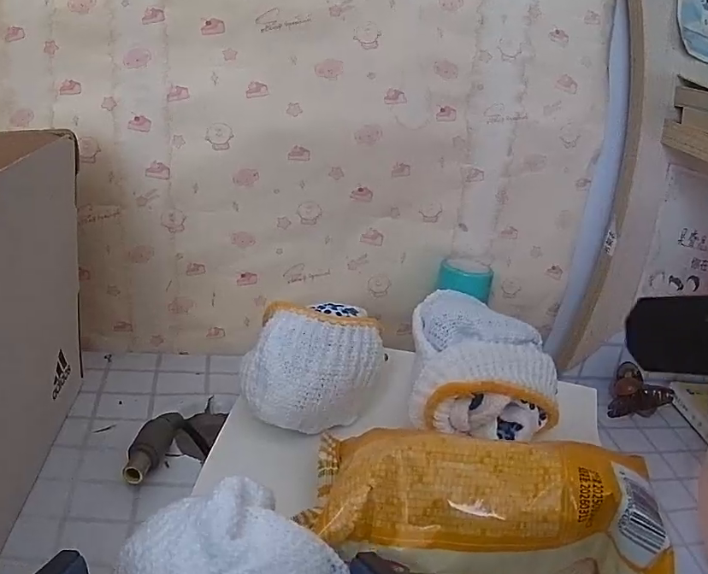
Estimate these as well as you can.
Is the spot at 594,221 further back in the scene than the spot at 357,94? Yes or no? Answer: yes
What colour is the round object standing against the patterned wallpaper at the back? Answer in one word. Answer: Turquoise
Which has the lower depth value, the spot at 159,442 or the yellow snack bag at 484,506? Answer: the yellow snack bag
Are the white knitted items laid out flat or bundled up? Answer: Bundled up
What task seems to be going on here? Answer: Bundled white knitted items and a packet of corn seem to be being sorted or moved on a table.
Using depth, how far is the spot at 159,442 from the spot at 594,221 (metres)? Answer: 0.245 meters
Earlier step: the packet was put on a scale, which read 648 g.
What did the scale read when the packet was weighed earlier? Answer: 648 g
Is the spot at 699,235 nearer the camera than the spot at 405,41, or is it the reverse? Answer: the spot at 405,41
